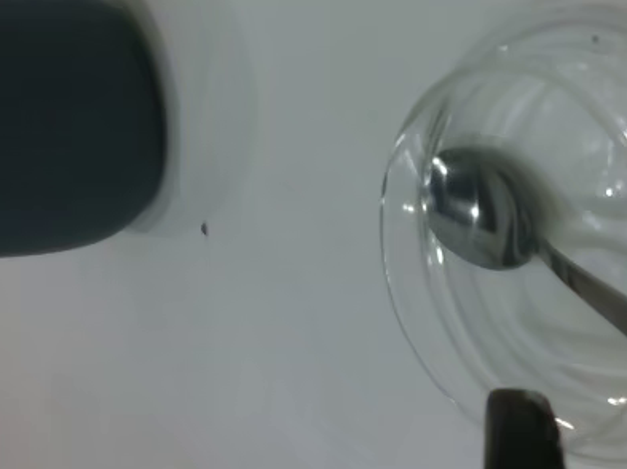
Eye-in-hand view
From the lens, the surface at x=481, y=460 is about 0.237 meters away.
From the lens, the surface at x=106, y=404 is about 0.423 meters away.
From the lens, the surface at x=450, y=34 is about 0.220 meters away.
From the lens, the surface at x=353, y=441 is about 0.280 meters away.
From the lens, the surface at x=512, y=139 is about 0.210 meters away.
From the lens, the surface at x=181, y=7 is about 0.318 meters away.
